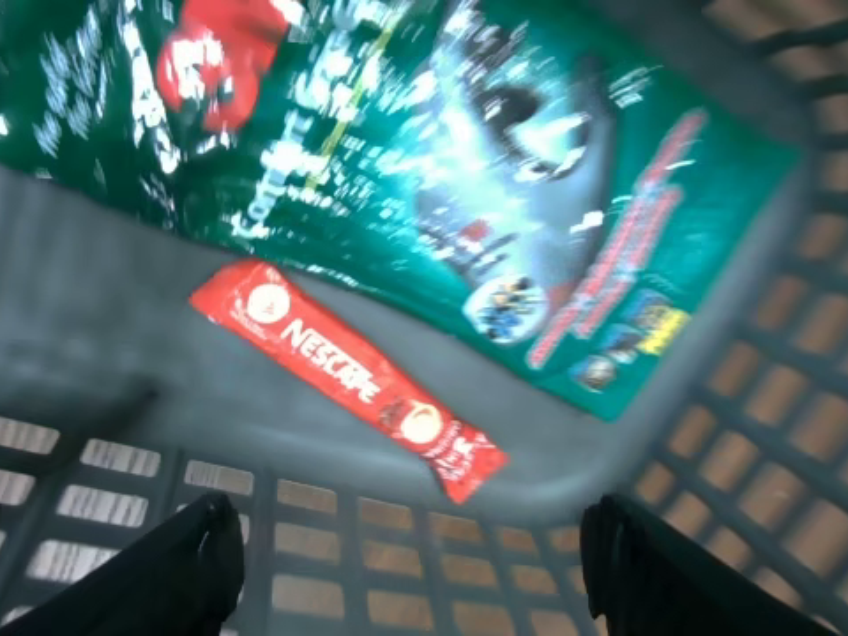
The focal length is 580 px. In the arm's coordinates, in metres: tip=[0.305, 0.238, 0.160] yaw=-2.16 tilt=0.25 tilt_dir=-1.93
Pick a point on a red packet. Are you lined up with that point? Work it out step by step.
Red packet: at (248, 299)
Where the gripper would land: (334, 277)
Error right in the image ≈ -0.031 m
Error up in the image ≈ -0.009 m
Image right, in the arm's axes = (cos(yaw), sin(yaw)) = (cos(-2.16), sin(-2.16)) = (-0.556, -0.831)
Image up, in the arm's axes = (-sin(yaw), cos(yaw)) = (0.831, -0.556)
Move = error right × image right + error up × image up = -0.031 × (-0.556, -0.831) + (-0.009) × (0.831, -0.556) = (0.010, 0.031) m
New position = tip + move = (0.305, 0.238) + (0.010, 0.031) = (0.315, 0.269) m
Distance to move = √(0.010² + 0.031²) = 0.033 m
Lined up (within 0.02 m)? 0.033 ≥ 0.02, so no
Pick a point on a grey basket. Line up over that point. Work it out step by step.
Grey basket: at (794, 442)
Where the gripper would land: (334, 277)
Error right in the image ≈ 0.177 m
Error up in the image ≈ -0.065 m
Image right, in the arm's axes = (cos(yaw), sin(yaw)) = (cos(-2.16), sin(-2.16)) = (-0.556, -0.831)
Image up, in the arm's axes = (-sin(yaw), cos(yaw)) = (0.831, -0.556)
Move = error right × image right + error up × image up = 0.177 × (-0.556, -0.831) + (-0.065) × (0.831, -0.556) = (-0.152, -0.111) m
New position = tip + move = (0.305, 0.238) + (-0.152, -0.111) = (0.153, 0.127) m
Distance to move = √((-0.152)² + (-0.111)²) = 0.188 m
Lined up to begin with (within 0.02 m)? 0.188 ≥ 0.02, so no
